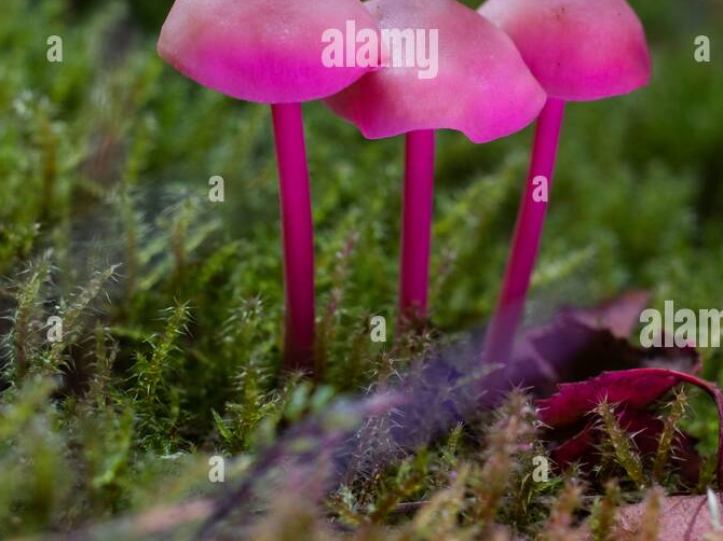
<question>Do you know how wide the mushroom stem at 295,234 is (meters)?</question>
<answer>0.004 m.</answer>
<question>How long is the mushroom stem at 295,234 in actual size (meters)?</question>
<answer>0.036 m.</answer>
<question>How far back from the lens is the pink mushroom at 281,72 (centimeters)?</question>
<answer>17.6 cm.</answer>
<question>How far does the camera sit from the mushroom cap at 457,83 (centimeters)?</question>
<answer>18.0 cm.</answer>
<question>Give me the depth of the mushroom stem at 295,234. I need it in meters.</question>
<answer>0.203 m.</answer>
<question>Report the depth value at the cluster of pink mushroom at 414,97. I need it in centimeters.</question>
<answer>18.0 cm.</answer>
